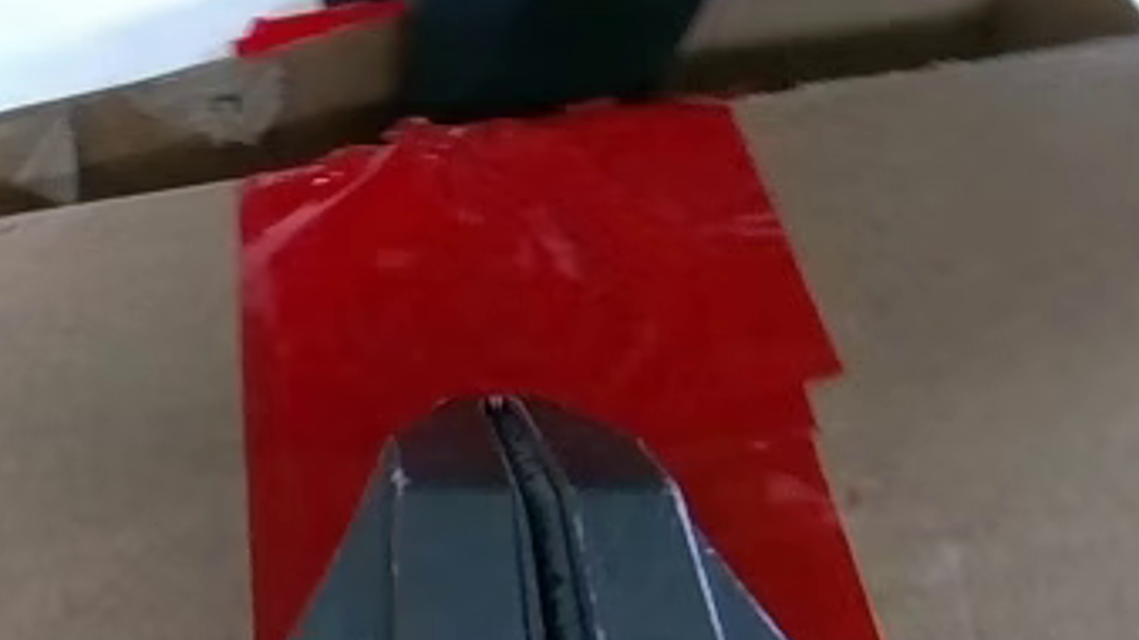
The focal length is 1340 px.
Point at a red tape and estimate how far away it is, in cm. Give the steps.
Location: (588, 261)
Edge pixels: (247, 407), (816, 380)
Apparent size = sqrt((816 - 247)^2 + (407 - 380)^2) = 570 px
Physical size ≈ 4.8 cm
Distance = focal length * physical size / apparent size = 1340 * 4.8 / 570 = 11.3 cm
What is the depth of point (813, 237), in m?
0.120
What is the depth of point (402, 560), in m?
0.070
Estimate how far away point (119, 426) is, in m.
0.113
